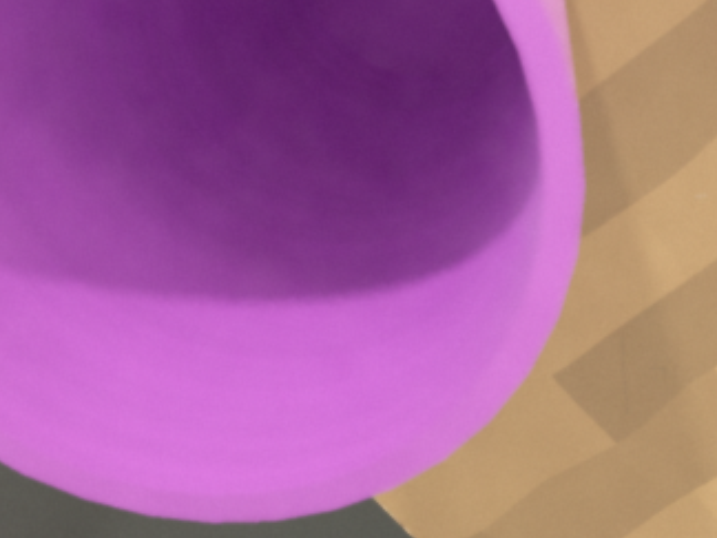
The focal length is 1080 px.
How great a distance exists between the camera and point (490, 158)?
138 millimetres

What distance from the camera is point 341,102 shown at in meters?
0.18

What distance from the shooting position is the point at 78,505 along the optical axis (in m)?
1.24

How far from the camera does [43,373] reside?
0.358 feet

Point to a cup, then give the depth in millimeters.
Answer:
[164, 107], 144 millimeters

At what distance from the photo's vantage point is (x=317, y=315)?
4.91 inches

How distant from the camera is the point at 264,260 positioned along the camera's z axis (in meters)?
0.14

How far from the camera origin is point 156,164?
5.45 inches

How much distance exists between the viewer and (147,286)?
4.89 inches
